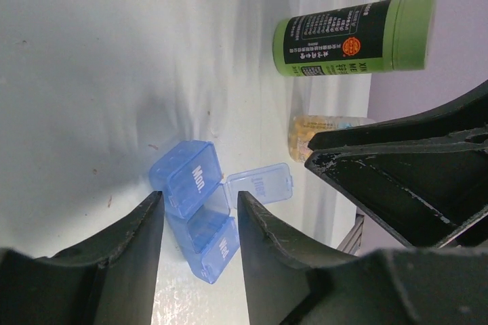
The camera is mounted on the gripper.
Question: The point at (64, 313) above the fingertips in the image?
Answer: no

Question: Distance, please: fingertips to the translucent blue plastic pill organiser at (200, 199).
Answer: roughly 9 millimeters

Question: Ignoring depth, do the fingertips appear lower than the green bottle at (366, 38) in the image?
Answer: yes

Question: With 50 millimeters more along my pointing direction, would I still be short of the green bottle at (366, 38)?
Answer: yes

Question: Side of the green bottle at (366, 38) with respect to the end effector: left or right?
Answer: right

